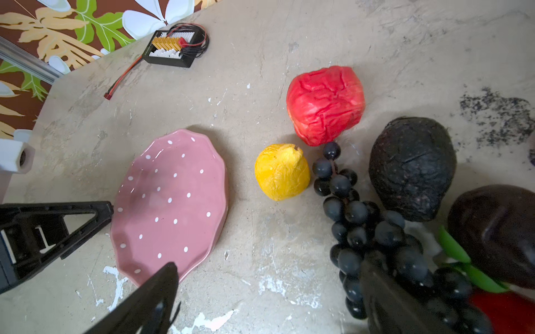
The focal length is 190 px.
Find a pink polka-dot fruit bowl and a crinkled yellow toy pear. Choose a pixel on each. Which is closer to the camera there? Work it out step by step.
Pink polka-dot fruit bowl: at (171, 199), depth: about 26.6 cm
Crinkled yellow toy pear: at (281, 166), depth: about 17.6 cm
Comparison: 17.6 < 26.6
Closer: crinkled yellow toy pear
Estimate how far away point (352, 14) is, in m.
0.261
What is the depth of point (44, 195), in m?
0.411
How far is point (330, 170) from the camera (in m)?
0.182
